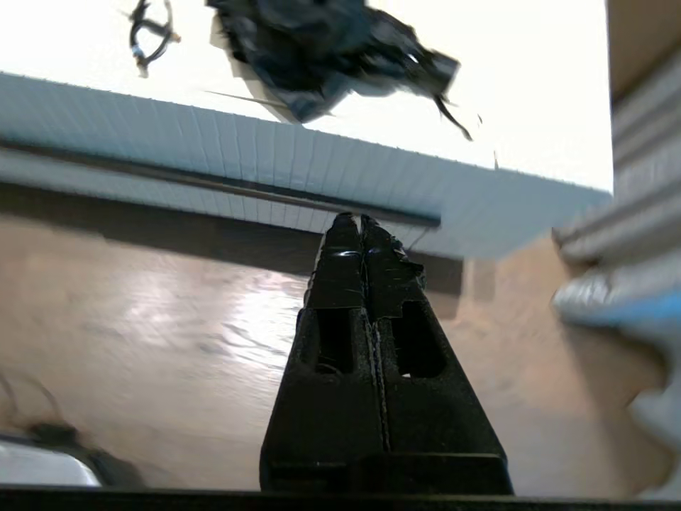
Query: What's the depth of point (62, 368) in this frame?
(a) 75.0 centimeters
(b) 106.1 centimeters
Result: a
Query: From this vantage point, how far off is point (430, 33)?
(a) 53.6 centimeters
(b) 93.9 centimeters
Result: a
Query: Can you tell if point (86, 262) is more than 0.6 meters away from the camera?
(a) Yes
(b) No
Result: a
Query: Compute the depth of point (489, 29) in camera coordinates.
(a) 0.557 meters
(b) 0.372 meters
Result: a
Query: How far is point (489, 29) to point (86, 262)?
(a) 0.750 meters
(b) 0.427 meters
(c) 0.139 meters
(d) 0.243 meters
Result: a
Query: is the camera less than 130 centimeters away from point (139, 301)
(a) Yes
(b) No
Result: a
